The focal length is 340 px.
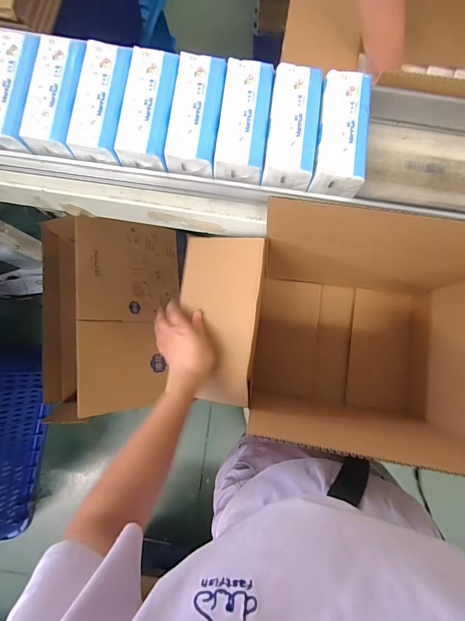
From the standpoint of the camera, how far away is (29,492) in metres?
1.28

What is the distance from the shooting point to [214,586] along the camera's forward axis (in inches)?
7.37

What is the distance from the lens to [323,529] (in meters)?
0.23

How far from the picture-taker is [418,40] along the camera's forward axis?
2.332ft

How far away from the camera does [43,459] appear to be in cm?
130.3

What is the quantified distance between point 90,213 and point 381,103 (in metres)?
0.48

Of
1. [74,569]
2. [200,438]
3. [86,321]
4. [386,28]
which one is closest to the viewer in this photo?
[74,569]

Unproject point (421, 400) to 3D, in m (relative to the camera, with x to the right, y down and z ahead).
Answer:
(0.391, 0.184, 0.706)

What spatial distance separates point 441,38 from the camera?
27.22 inches

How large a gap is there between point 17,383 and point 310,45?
1.27 m

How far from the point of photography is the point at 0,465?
1.14 meters

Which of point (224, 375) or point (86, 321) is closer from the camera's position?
point (224, 375)

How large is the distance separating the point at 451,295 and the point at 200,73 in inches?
21.07

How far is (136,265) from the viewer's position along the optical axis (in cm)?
108.1

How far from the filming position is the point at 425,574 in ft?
0.70

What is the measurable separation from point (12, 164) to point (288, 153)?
0.38 meters

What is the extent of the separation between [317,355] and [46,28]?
2.481 feet

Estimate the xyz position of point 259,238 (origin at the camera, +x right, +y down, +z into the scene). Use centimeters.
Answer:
(4.1, -11.2, 52.9)

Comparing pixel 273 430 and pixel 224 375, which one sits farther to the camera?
pixel 273 430

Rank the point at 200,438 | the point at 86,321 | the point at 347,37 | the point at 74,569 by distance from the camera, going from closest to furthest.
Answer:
the point at 74,569 → the point at 347,37 → the point at 86,321 → the point at 200,438

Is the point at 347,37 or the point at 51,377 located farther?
the point at 51,377

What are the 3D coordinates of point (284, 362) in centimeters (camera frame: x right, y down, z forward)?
(11.7, 11.8, 77.2)

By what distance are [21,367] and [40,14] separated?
1447mm
